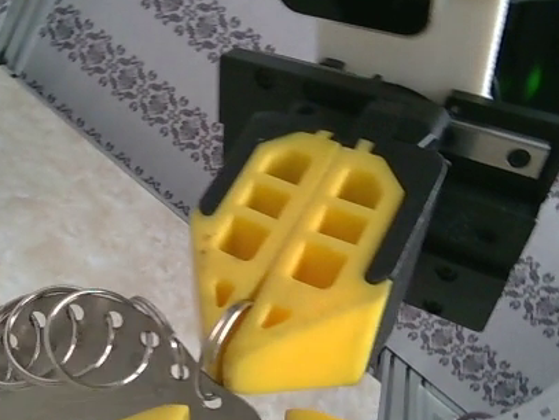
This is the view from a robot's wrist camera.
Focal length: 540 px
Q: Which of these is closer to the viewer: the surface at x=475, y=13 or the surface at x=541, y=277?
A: the surface at x=475, y=13
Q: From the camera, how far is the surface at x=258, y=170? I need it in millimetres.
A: roughly 138 mm
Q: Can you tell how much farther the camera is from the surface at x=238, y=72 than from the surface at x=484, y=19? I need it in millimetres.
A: roughly 24 mm
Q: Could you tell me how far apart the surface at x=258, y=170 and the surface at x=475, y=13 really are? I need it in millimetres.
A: roughly 68 mm
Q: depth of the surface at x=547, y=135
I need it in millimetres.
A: roughly 152 mm
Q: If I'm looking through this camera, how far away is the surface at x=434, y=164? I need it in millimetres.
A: roughly 135 mm
